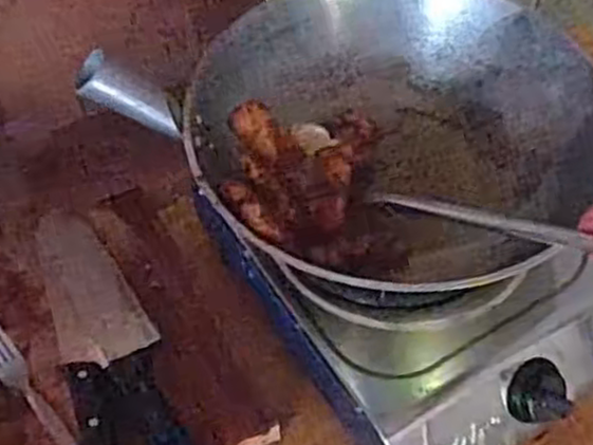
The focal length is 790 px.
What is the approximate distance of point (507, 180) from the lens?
0.699m

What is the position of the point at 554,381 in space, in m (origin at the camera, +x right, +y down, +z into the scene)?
(0.210, 0.129, 0.636)

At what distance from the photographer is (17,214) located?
40.58 inches

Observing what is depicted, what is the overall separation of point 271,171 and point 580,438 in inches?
14.02

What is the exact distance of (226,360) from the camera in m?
0.703

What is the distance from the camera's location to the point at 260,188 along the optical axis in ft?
2.054

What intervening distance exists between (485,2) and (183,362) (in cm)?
42.8

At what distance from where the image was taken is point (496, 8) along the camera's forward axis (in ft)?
2.373

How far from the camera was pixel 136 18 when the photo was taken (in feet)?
3.072

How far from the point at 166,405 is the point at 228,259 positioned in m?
0.170

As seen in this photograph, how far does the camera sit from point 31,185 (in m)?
1.011

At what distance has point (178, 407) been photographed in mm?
639

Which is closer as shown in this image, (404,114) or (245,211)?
(245,211)

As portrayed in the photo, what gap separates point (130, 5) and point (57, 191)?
264mm

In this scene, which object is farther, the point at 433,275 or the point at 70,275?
the point at 70,275

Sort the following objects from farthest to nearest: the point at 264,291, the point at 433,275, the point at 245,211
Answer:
the point at 264,291, the point at 433,275, the point at 245,211

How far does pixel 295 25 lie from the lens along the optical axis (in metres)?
0.742

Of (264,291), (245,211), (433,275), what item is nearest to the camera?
(245,211)

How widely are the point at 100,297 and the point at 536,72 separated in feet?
1.458

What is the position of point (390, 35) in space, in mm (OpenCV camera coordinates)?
(91, -182, 758)

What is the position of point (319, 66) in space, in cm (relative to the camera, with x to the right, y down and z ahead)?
(2.2, -14.9, 74.8)

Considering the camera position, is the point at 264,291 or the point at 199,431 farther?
the point at 264,291

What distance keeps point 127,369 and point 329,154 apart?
9.65 inches
